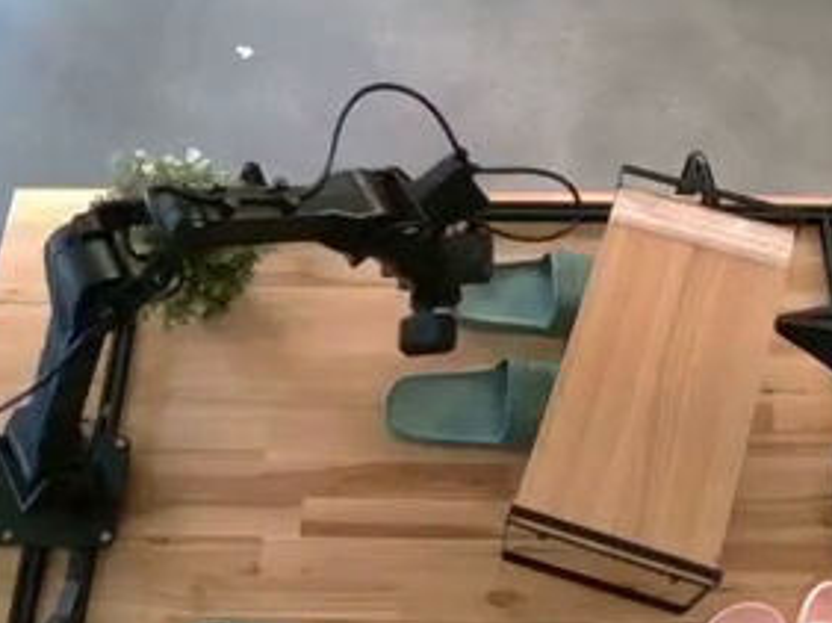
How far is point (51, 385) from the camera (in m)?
0.85
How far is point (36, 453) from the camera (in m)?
0.90
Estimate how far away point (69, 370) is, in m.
0.82
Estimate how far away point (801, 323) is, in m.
0.68
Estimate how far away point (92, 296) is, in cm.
74.6
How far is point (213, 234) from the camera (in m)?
0.78
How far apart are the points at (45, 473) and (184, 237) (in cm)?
31.1
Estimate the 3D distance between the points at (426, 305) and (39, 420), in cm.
40.7
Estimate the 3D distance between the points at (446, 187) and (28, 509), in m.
0.53
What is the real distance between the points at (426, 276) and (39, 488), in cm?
44.4
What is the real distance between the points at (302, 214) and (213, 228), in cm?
8.8
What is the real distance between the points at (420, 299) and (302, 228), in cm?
22.2
